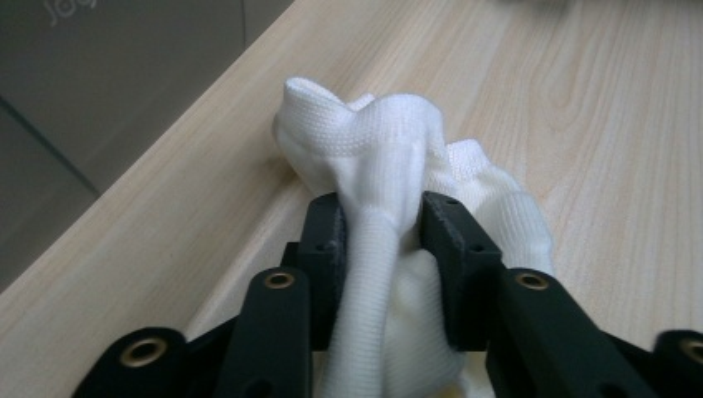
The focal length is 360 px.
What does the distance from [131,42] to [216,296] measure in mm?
71

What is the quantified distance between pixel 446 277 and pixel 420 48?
0.120 m

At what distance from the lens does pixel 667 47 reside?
7.60 inches

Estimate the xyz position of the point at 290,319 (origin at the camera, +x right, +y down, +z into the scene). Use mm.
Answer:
(-10, 19, 58)

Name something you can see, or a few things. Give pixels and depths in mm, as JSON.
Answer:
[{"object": "sock", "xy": [390, 166], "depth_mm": 86}]

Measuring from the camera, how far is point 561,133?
0.504 ft

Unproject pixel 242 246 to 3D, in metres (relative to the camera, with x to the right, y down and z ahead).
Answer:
(-0.034, 0.015, 0.112)

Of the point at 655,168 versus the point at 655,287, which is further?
the point at 655,168

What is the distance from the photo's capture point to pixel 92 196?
0.106 m

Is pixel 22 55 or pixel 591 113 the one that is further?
pixel 591 113

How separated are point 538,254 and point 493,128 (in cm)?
7.6

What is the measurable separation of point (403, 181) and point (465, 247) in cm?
2.3

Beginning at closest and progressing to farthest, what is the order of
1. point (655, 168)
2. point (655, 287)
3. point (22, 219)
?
1. point (22, 219)
2. point (655, 287)
3. point (655, 168)

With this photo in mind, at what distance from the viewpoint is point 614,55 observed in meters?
0.183

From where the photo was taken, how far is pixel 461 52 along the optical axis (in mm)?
166

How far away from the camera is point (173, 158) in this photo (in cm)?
12.0

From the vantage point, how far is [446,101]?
151 mm

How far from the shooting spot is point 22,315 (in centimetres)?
9.4
